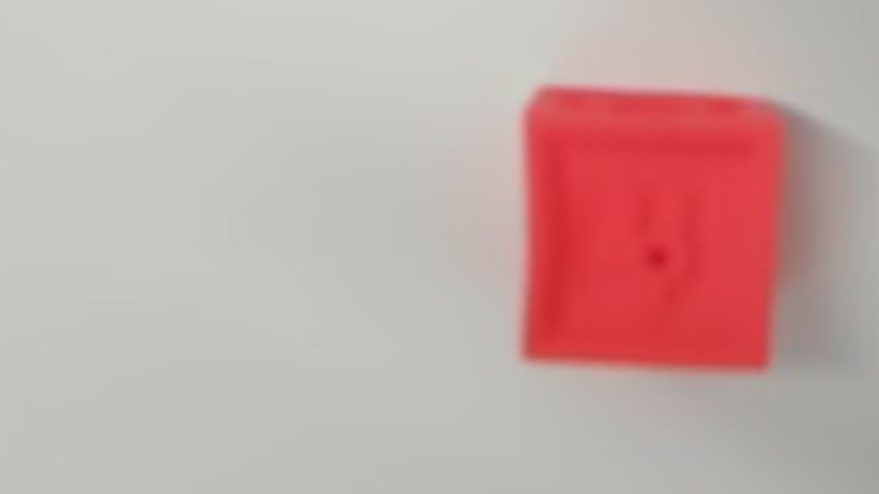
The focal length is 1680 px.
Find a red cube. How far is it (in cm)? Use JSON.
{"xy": [655, 187], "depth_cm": 35.0}
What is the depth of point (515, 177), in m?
0.393
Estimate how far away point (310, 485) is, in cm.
41.6
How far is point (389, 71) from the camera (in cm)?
38.6
